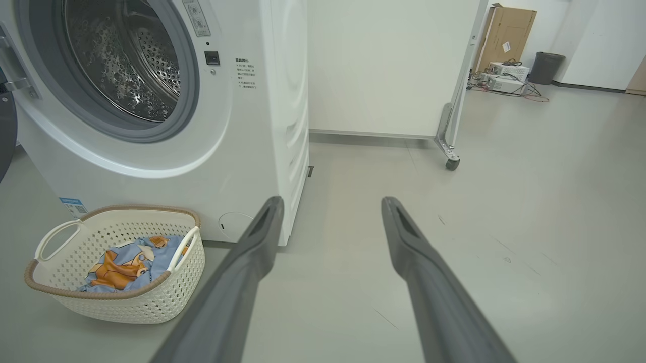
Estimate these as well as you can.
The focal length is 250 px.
The spot at (428, 132) sits 1076 mm from the camera.
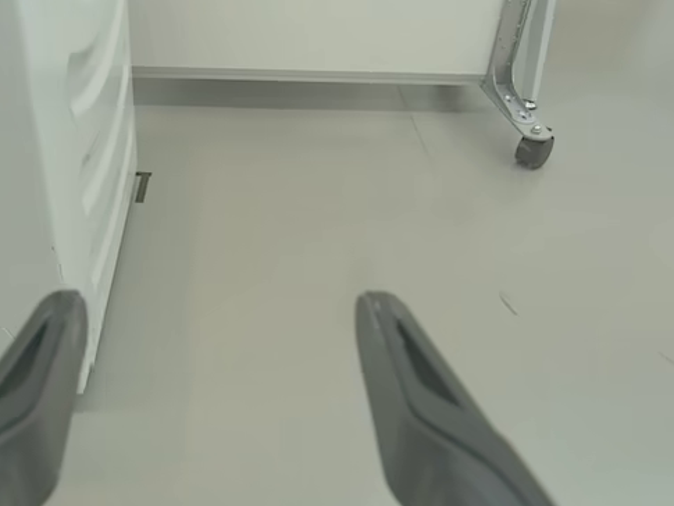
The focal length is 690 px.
The spot at (520, 93) sits 1185 mm from the camera.
